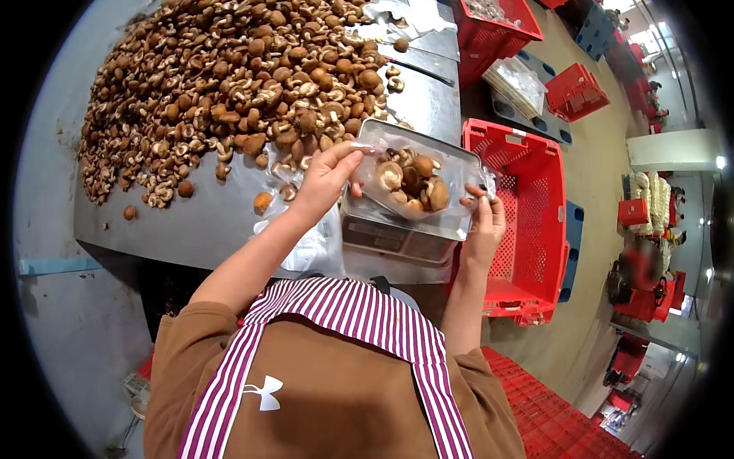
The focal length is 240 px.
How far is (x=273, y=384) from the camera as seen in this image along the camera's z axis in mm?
170

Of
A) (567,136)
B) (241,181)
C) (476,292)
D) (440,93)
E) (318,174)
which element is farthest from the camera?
(567,136)

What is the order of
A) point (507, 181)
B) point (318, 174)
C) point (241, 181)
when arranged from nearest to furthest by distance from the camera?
point (318, 174)
point (241, 181)
point (507, 181)

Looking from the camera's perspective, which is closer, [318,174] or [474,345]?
[318,174]

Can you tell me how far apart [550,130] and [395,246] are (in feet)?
6.890

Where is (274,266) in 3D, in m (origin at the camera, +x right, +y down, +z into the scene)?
(-0.145, 0.056, 0.325)

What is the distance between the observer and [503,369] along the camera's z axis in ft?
4.165

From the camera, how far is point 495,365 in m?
1.340

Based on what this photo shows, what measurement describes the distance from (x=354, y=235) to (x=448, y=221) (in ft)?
0.793

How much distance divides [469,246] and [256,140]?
55.2 cm

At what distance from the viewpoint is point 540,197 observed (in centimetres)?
78.4

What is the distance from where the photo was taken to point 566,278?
1.873 meters

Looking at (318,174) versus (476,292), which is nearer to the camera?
(318,174)

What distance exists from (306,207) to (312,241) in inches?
13.04

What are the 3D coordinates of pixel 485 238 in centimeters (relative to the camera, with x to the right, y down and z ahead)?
(17.5, 1.5, 33.3)

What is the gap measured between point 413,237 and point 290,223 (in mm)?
372

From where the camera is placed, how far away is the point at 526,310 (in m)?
0.630

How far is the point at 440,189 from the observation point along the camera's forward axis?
18.35 inches

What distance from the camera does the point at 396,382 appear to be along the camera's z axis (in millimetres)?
205

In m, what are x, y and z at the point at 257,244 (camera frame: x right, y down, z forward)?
(-0.160, 0.022, 0.299)

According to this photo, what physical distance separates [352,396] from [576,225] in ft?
8.706

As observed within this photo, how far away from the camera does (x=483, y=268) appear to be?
13.72 inches
